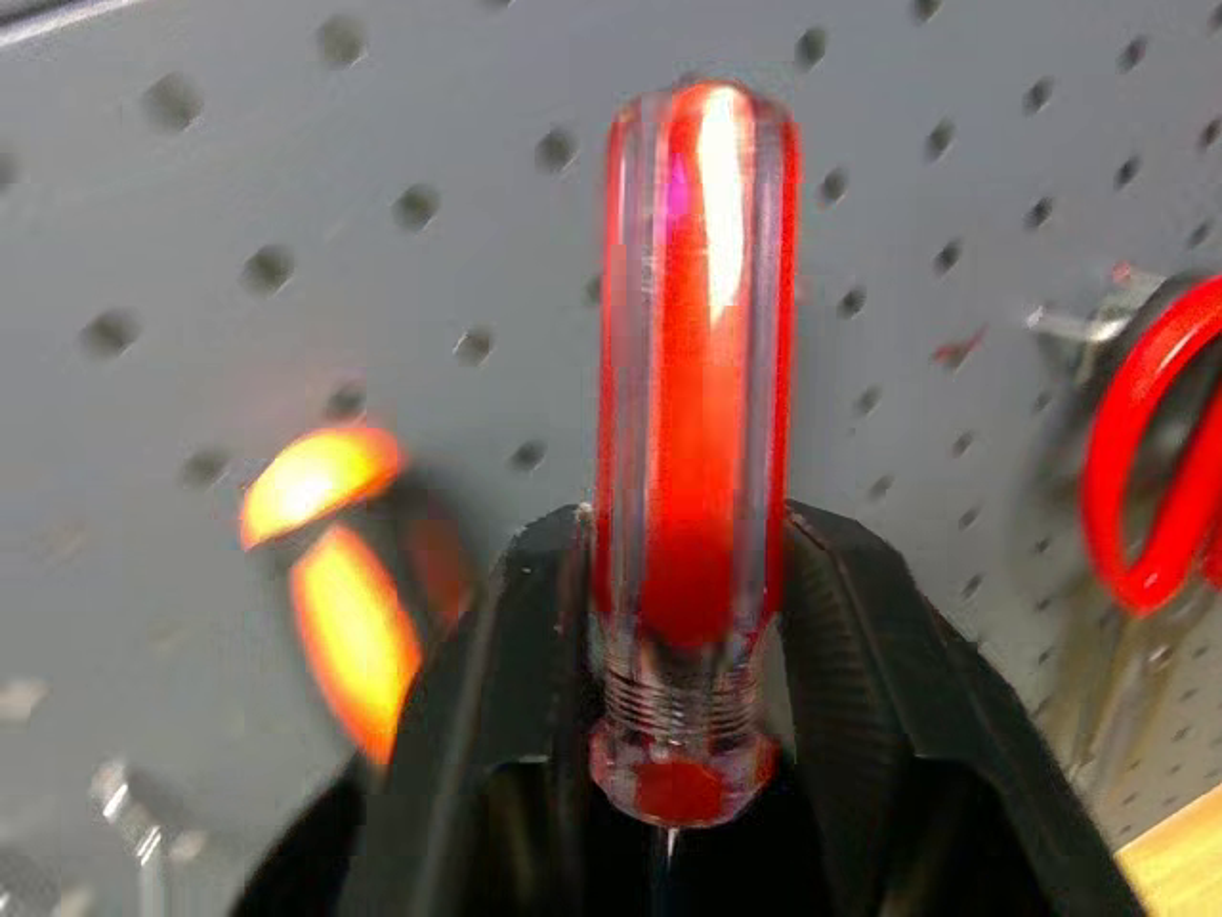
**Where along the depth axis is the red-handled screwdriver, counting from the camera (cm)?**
It's about 7.9 cm away.

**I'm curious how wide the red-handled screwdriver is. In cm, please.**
Close to 2.2 cm.

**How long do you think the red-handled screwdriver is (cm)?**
Roughly 8.5 cm.

